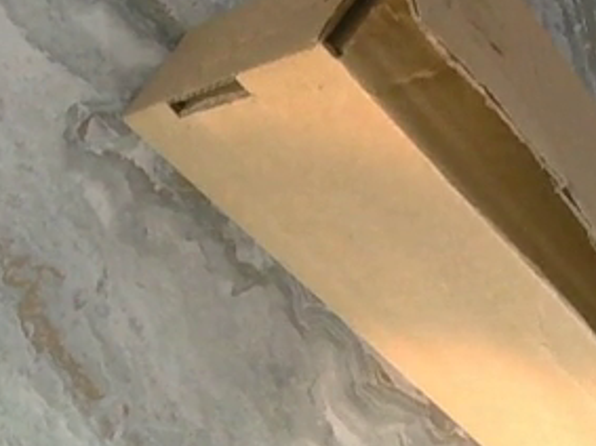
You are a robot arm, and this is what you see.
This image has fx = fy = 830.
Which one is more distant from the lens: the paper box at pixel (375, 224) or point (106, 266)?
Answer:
point (106, 266)
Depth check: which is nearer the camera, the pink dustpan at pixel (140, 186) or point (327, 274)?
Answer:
No pink dustpan in this image
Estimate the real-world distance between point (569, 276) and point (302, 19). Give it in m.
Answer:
0.105
